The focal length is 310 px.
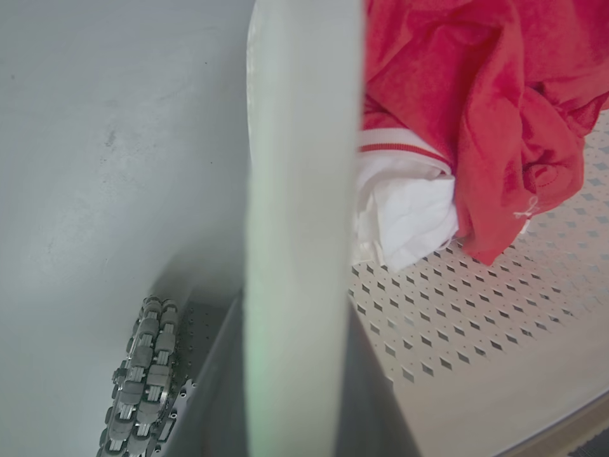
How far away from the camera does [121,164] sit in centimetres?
40.3

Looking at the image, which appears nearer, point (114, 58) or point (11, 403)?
point (114, 58)

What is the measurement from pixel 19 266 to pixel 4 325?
11.0 cm

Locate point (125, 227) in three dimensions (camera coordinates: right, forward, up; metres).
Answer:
(-0.254, 0.436, 0.002)

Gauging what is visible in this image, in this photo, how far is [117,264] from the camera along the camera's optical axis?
0.454m

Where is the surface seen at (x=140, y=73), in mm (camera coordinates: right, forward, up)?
(-200, 367, 190)

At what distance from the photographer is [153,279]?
1.566 feet

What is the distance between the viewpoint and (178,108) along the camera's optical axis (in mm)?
394

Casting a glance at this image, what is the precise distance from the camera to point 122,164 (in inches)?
15.87

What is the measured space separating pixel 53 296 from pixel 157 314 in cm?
16.4

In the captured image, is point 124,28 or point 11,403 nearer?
point 124,28

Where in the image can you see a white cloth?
(404, 215)

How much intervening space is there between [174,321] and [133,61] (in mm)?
342

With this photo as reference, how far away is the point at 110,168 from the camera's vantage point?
1.317ft

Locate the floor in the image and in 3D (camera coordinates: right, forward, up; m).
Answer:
(55, 159), at (-0.317, 0.381, 0.087)

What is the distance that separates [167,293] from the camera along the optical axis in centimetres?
49.2

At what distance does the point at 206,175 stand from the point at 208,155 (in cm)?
2.8

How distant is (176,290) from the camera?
19.41 inches
